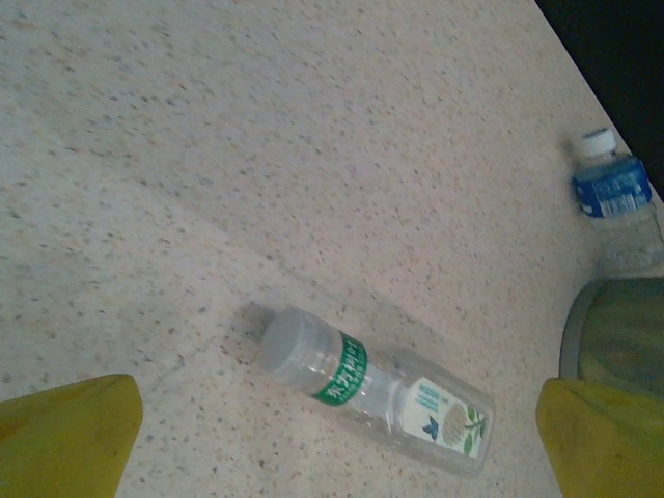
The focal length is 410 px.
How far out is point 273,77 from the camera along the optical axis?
25.1 cm

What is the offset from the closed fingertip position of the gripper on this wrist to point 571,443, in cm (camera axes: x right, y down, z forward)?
(4.7, 0.5, -1.3)

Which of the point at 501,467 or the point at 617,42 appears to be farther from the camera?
the point at 617,42

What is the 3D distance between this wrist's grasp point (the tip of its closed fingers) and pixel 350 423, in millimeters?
196

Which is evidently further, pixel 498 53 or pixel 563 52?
pixel 563 52

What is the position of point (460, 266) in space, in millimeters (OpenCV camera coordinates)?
(109, 15, 343)

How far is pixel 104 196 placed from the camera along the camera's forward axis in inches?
7.71

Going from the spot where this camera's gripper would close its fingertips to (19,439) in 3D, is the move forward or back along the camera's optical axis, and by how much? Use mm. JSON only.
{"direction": "back", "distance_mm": 30}

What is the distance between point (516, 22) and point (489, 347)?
1.084ft

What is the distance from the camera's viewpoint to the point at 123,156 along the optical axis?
0.662 feet

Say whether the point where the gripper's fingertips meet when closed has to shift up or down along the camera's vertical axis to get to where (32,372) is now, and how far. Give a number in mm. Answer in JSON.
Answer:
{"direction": "down", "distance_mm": 21}

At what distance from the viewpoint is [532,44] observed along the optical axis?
0.430 metres

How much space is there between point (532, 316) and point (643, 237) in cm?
16.4

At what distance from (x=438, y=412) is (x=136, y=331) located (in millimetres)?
172

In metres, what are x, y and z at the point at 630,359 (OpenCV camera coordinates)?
(0.283, 0.105, 0.379)

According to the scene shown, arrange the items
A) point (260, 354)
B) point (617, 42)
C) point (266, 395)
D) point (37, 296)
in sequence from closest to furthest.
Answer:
1. point (37, 296)
2. point (260, 354)
3. point (266, 395)
4. point (617, 42)

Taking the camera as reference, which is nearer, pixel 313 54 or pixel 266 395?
pixel 266 395

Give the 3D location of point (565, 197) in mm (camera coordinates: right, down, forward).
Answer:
(264, -57, 452)

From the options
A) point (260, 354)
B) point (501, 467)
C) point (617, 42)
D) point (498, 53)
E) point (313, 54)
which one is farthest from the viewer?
point (617, 42)

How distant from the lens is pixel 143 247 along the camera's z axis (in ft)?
0.672

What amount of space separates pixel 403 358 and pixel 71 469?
186 millimetres

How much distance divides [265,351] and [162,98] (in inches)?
5.72

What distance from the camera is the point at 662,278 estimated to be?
0.434m

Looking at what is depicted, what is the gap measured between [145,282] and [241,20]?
16.4 centimetres

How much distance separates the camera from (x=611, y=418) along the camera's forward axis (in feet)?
0.227

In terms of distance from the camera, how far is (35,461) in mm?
64

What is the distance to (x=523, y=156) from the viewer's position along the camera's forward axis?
1.335 ft
